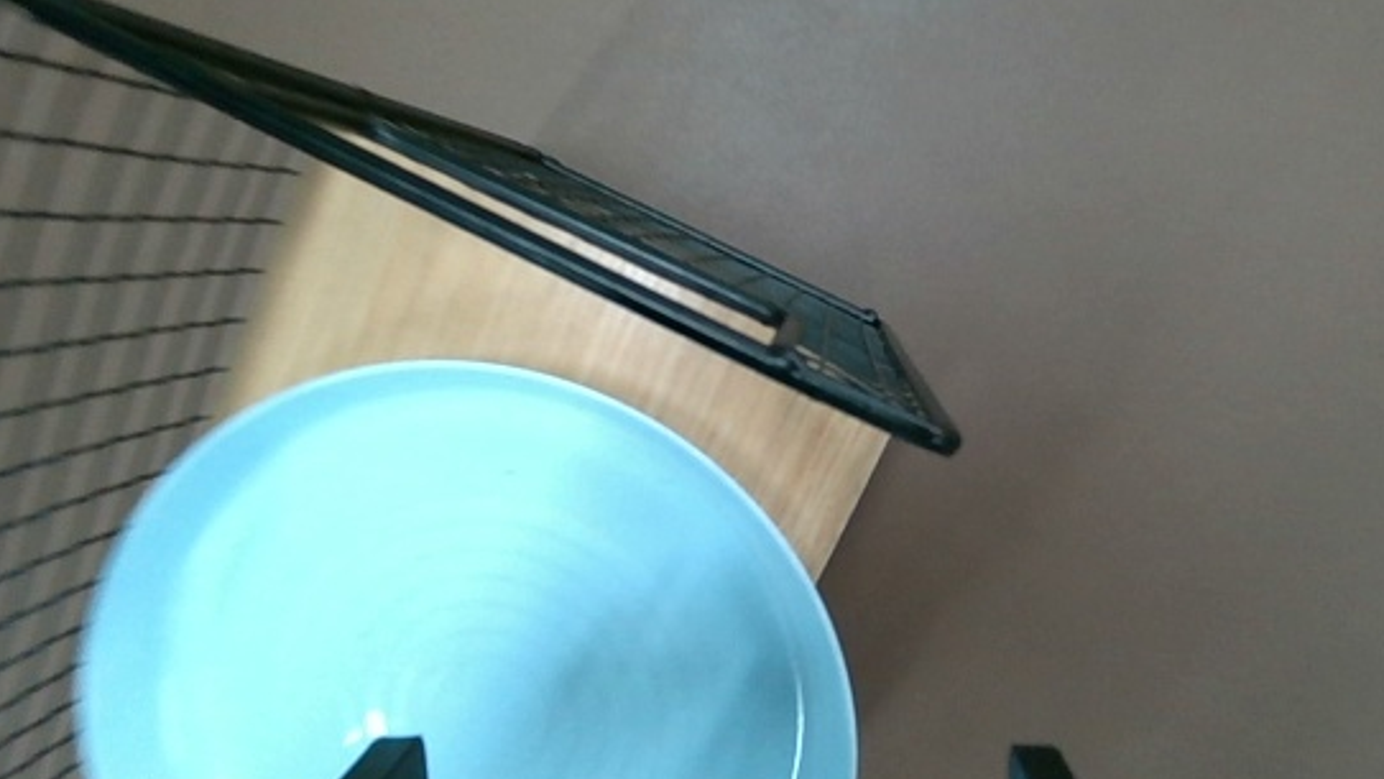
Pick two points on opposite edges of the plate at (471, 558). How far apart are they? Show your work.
True size ≈ 18.0 cm
Edge pixels: (82, 690), (849, 690)
Apparent size = 849 - 82 = 767 px
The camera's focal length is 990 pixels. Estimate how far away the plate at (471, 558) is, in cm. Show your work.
Distance from the camera = focal length × true size / apparent size = 990 × 18.0 / 767 = 23.2 cm
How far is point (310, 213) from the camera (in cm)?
23.5
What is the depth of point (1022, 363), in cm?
39.5
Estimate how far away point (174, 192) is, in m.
0.398
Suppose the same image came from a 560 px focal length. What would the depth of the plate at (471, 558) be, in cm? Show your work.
Distance from the camera = focal length × true size / apparent size = 560 × 18.0 / 767 = 13.1 cm
